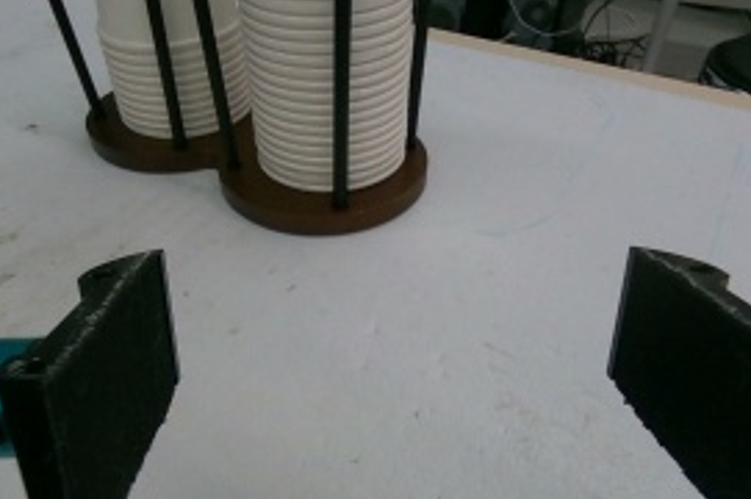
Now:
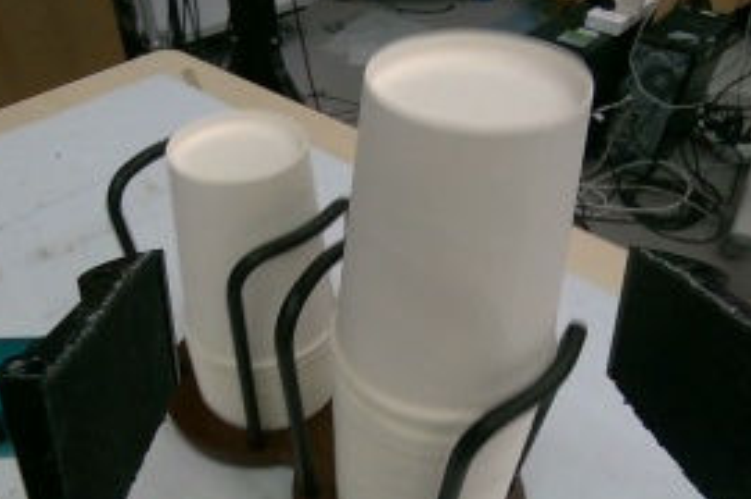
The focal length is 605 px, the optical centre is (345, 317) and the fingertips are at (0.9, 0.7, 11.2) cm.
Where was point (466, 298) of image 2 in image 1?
out of view
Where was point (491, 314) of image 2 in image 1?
out of view
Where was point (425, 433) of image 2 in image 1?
out of view
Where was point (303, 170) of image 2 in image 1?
out of view
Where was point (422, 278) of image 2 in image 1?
out of view
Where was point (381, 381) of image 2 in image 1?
out of view
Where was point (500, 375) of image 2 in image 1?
out of view
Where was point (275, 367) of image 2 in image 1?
[196, 46]
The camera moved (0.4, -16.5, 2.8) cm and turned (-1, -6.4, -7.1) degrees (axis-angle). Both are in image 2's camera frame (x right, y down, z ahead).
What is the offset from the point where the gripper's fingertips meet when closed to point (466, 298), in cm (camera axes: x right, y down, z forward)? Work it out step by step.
Same point in image 1: out of view, so can't triangulate
Depth by eye ≈ 15.4 cm
Right of the camera = (x - centre x) · depth / focal length = (466 - 345) · 15.4 / 605 = 3.1 cm
Down from the camera = (y - centre y) · depth / focal length = (298 - 317) · 15.4 / 605 = -0.5 cm
Offset = (right, down, depth) - fingertips = (3.1, -0.5, 15.4) - (0.9, 0.7, 11.2) = (2.2, -1.2, 4.2) cm
If I closed now, would that point be between the fingertips? no
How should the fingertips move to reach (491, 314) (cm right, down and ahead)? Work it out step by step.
Same point in image 1: out of view, so can't triangulate
Depth by eye ≈ 15.9 cm
Right of the camera = (x - centre x) · depth / focal length = (491 - 345) · 15.9 / 605 = 3.8 cm
Down from the camera = (y - centre y) · depth / focal length = (314 - 317) · 15.9 / 605 = -0.1 cm
Offset = (right, down, depth) - fingertips = (3.8, -0.1, 15.9) - (0.9, 0.7, 11.2) = (2.9, -0.8, 4.7) cm
If I closed now, would that point be between the fingertips? no
